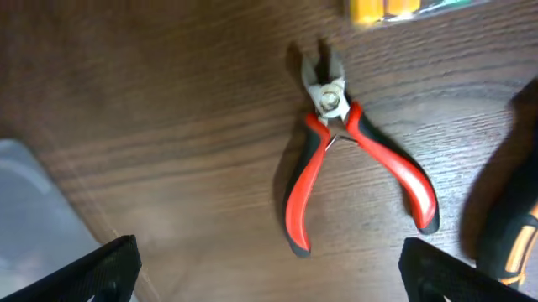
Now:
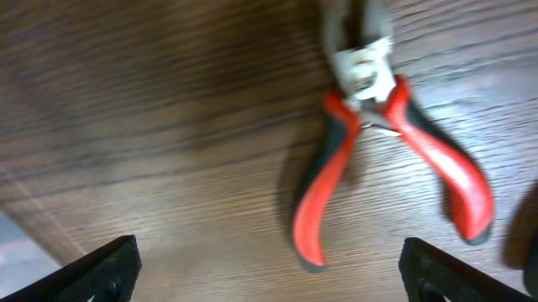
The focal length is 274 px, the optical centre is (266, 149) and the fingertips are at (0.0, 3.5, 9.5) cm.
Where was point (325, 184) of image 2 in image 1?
[306, 183]
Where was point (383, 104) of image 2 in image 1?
[345, 121]
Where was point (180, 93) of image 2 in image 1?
[204, 112]
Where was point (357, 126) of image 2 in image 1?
[329, 137]
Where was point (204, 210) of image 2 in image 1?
[216, 204]
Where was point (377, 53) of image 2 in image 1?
[337, 87]
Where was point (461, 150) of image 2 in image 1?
[409, 158]
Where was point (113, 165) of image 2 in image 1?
[150, 165]
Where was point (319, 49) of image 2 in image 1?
[301, 84]
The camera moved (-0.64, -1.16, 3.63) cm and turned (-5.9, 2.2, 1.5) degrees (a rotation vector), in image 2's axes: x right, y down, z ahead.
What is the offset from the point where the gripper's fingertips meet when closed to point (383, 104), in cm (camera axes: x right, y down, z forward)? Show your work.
In image 1: (345, 121)
Lens distortion: small
Corrected for the turn = (345, 121) rotated by (5.9, -2.2, -1.5) degrees = (334, 91)
Parallax in x = 334 - 383 = -49 px
Pixels from centre = 334 - 266 = 68 px
Depth = (focal length * move right - pixels from centre * move ahead) / parallax = (274 * (-0.64) - 68 * 3.63) / (-49) = (-175.36 - 246.84) / (-49) = -422.2 / (-49) = 8.6 cm
Right of the camera = (x - centre x) * depth / focal length = (383 - 266) * 8.6 / 274 = 3.7 cm
Down from the camera = (y - centre y) * depth / focal length = (104 - 149) * 8.6 / 274 = -1.4 cm
Offset = (right, down, depth) - fingertips = (3.7, -1.4, 8.6) - (0.0, 3.5, 9.5) = (3.7, -4.9, -0.9) cm
Between the fingers? no
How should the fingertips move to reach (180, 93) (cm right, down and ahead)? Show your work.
In image 1: (204, 112)
Lens distortion: small
Corrected for the turn = (204, 112) rotated by (5.9, -2.2, -1.5) degrees = (190, 84)
Parallax in x = 190 - 180 = 10 px
Pixels from centre = 190 - 266 = -76 px
Depth = (focal length * move right - pixels from centre * move ahead) / parallax = (274 * (-0.64) - (-76) * 3.63) / 10 = (-175.36 - (-275.88)) / 10 = 100.52 / 10 = 10.1 cm
Right of the camera = (x - centre x) * depth / focal length = (180 - 266) * 10.1 / 274 = -3.2 cm
Down from the camera = (y - centre y) * depth / focal length = (93 - 149) * 10.1 / 274 = -2.1 cm
Offset = (right, down, depth) - fingertips = (-3.2, -2.1, 10.1) - (0.0, 3.5, 9.5) = (-3.2, -5.6, 0.6) cm
Between the fingers? no
